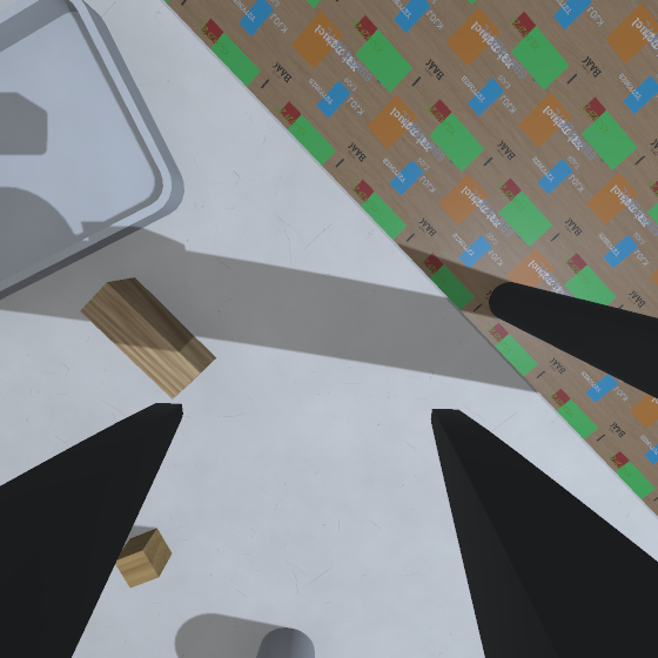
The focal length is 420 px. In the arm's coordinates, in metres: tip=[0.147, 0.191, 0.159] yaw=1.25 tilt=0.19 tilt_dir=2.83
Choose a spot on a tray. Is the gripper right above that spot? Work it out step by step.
Tray: pixel (72, 142)
Going straight down, the gripper lands at: (331, 302)
Gap right in the picture ≈ -0.182 m
Gap up in the picture ≈ 0.110 m
Picture right, in the arm's axes = (cos(yaw), sin(yaw)) = (cos(1.25), sin(1.25)) = (0.315, 0.949)
Picture up, in the arm's axes = (-sin(yaw), cos(yaw)) = (-0.949, 0.315)
Move = gap right × picture right + gap up × picture up = -0.182 × (0.315, 0.949) + 0.110 × (-0.949, 0.315) = (-0.162, -0.138) m
Goal = tip + move = (0.147, 0.191) + (-0.162, -0.138) = (-0.015, 0.053) m
Length of the move = √((-0.162)² + (-0.138)²) = 0.213 m
Lined up (within 0.02 m)? 0.213 ≥ 0.02, so no
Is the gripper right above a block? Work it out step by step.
Block: pixel (148, 334)
Going straight down, the gripper lands at: (331, 302)
Gap right in the picture ≈ -0.122 m
Gap up in the picture ≈ -0.019 m
Picture right, in the arm's axes = (cos(yaw), sin(yaw)) = (cos(1.25), sin(1.25)) = (0.315, 0.949)
Picture up, in the arm's axes = (-sin(yaw), cos(yaw)) = (-0.949, 0.315)
Move = gap right × picture right + gap up × picture up = -0.122 × (0.315, 0.949) + (-0.019) × (-0.949, 0.315) = (-0.020, -0.122) m
Goal = tip + move = (0.147, 0.191) + (-0.020, -0.122) = (0.127, 0.069) m
Length of the move = √((-0.020)² + (-0.122)²) = 0.124 m
Lined up (within 0.02 m)? 0.124 ≥ 0.02, so no
